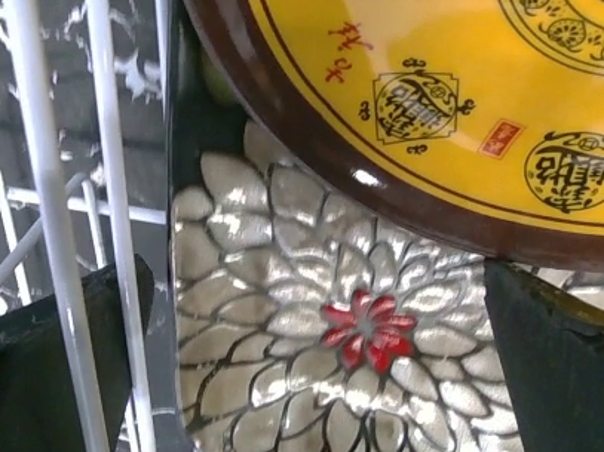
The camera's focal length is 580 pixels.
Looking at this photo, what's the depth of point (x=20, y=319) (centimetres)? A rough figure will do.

10 centimetres

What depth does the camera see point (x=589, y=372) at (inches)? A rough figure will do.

4 inches

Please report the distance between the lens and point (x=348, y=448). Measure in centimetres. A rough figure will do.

18 centimetres

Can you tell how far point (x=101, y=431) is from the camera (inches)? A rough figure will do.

5 inches

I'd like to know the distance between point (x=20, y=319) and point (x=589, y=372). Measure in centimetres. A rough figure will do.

10 centimetres

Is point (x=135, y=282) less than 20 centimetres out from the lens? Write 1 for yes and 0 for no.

1

